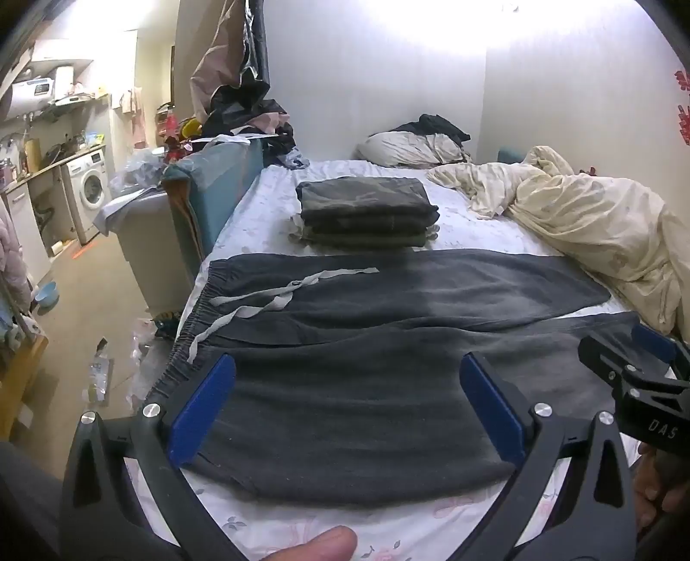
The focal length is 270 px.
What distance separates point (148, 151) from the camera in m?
0.697

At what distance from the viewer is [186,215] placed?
16.75 inches

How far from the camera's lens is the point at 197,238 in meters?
0.465

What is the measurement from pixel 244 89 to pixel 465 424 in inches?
49.15

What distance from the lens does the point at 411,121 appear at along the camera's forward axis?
1.456 metres

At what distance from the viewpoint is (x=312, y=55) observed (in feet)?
3.761

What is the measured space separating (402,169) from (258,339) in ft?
4.148

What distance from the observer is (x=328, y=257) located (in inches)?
20.68

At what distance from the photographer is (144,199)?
0.565 meters

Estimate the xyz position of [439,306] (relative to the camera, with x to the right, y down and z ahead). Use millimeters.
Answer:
(156, 49, 422)

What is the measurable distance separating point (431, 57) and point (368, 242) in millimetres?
1573

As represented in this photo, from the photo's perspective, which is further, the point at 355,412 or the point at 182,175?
the point at 182,175

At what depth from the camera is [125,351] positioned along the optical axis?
75.8cm

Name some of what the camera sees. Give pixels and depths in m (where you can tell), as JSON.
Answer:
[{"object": "crumpled cream duvet", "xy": [582, 224]}, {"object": "pillow", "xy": [401, 149], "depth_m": 1.343}, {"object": "teal chair", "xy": [211, 186], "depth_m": 0.485}]

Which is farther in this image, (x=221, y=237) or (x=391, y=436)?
(x=221, y=237)

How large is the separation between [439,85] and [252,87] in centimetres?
119.7

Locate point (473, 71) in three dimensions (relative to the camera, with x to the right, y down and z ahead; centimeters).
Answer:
(87.0, -140.3, 125.1)

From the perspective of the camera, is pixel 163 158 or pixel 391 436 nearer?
pixel 391 436
